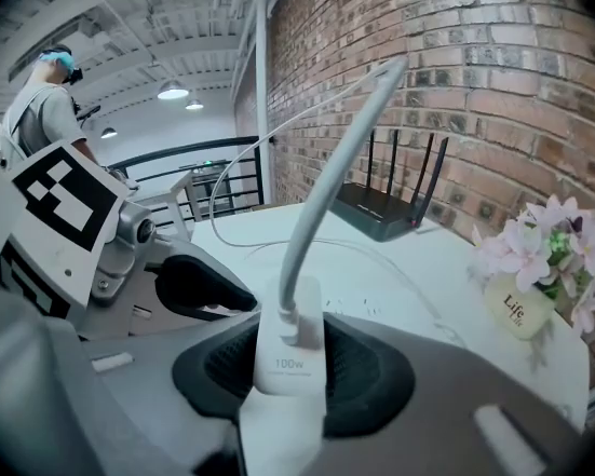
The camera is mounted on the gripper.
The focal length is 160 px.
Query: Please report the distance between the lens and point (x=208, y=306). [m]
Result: About 0.155 m.
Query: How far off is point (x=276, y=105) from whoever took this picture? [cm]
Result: Depth: 118.9 cm.
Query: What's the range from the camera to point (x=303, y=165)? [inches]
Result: The camera is 40.9 in from point (x=303, y=165).
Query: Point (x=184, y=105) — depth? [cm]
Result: Looks like 297.5 cm.
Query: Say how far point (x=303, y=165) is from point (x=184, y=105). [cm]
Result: Roughly 460.9 cm in a straight line.
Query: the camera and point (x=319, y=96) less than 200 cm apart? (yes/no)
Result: yes
